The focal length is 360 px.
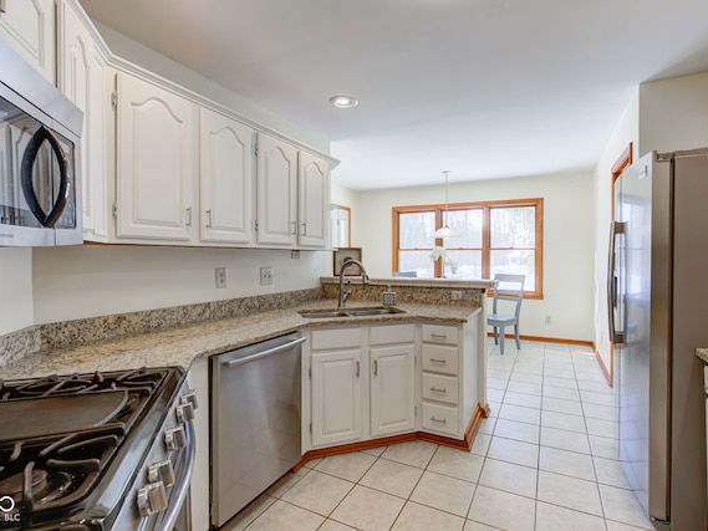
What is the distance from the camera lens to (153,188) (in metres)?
1.73

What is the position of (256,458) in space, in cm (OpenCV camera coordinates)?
(-47, 93, 178)

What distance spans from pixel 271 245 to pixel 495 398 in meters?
2.32

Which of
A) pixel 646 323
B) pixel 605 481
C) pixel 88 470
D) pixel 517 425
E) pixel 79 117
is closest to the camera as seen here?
pixel 88 470

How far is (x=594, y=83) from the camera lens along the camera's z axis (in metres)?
2.36

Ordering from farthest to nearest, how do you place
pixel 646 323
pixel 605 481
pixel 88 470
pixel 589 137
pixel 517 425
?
pixel 589 137
pixel 517 425
pixel 605 481
pixel 646 323
pixel 88 470

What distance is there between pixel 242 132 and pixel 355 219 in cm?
440

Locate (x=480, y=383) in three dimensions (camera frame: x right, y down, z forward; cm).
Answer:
(97, 90, 277)

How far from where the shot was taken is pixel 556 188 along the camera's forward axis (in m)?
5.10

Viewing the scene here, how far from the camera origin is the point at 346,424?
2275 mm

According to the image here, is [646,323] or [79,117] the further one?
[646,323]

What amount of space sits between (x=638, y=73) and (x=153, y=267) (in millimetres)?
3091

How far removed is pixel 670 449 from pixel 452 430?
3.62 feet

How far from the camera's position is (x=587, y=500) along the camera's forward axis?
1.83 meters

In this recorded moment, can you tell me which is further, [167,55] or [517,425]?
[517,425]

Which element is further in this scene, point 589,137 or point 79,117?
point 589,137

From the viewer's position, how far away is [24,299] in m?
1.51

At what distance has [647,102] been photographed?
7.63ft

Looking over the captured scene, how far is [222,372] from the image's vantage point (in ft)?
5.23

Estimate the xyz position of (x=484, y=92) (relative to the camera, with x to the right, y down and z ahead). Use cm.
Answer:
(91, -120, 250)

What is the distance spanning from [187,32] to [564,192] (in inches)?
196

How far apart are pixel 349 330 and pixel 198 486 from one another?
1094 mm

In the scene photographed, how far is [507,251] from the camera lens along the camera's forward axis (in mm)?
5517
